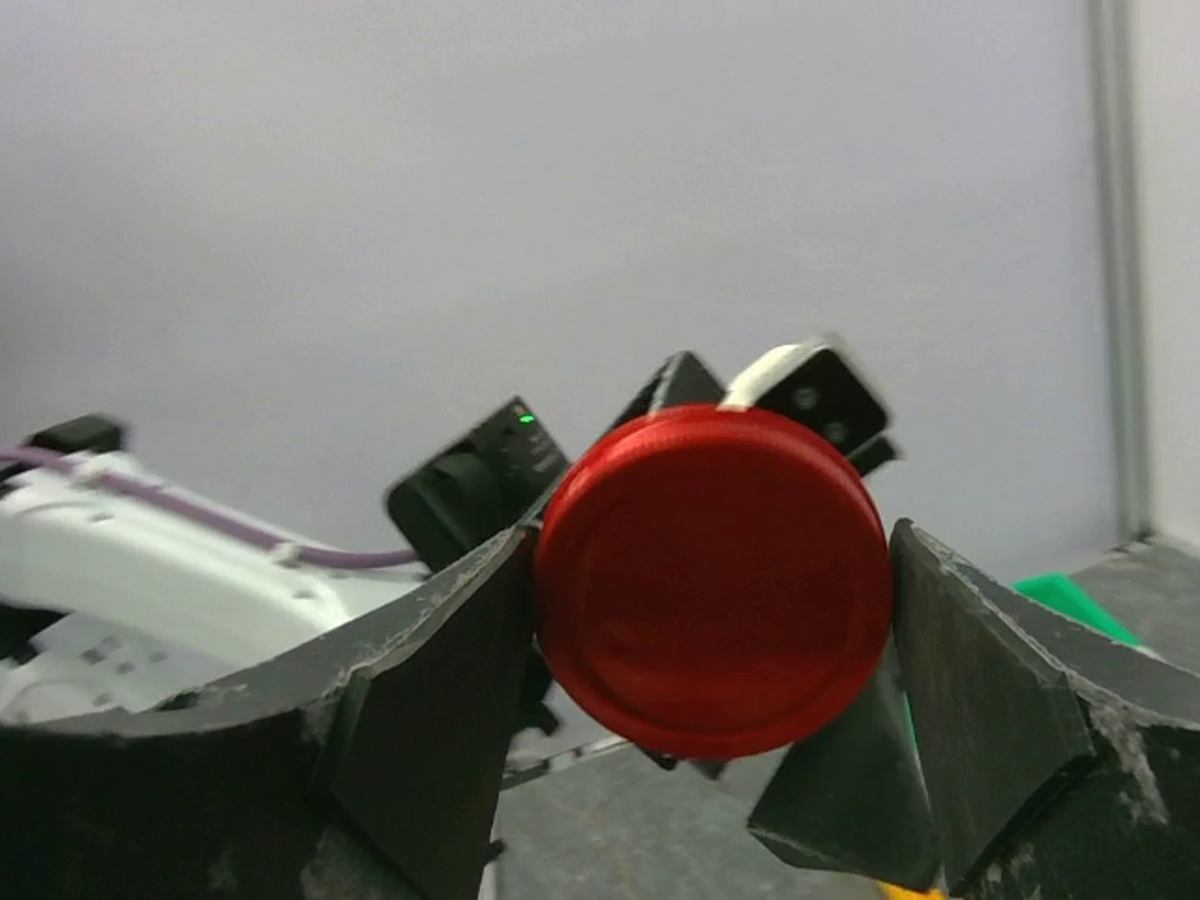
estimated width of the red round screw lid at pixel (715,599) (inches): 2.3
